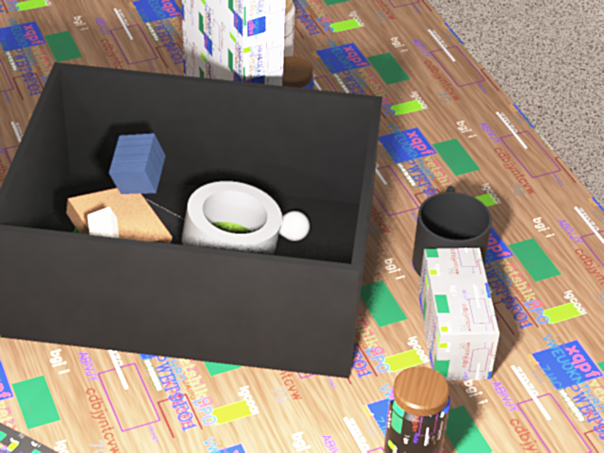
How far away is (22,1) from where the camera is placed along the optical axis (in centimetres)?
209.8

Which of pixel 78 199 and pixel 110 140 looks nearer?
pixel 78 199

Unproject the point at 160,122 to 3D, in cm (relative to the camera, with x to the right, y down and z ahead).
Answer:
(-17.4, -12.9, 174.1)

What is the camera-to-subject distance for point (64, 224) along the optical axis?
174.3 cm

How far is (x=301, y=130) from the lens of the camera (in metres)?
1.722

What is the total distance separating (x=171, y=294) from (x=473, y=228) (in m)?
0.410

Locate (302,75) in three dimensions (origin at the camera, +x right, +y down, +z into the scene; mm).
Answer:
(1, -197, 1829)

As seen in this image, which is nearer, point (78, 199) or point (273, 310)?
point (273, 310)

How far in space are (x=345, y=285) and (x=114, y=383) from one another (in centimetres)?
28.9

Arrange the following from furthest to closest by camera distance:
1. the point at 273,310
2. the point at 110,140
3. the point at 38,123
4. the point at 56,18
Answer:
the point at 56,18 > the point at 110,140 > the point at 38,123 > the point at 273,310

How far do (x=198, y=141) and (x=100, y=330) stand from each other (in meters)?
0.301

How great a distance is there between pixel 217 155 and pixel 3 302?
34.9 centimetres

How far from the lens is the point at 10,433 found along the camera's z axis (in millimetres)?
1391

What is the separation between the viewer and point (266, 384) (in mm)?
1569

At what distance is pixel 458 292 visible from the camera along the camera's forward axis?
1.576 m

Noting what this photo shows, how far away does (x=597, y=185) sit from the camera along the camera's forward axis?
2850 mm

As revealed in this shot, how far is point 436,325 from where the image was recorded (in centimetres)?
155.5

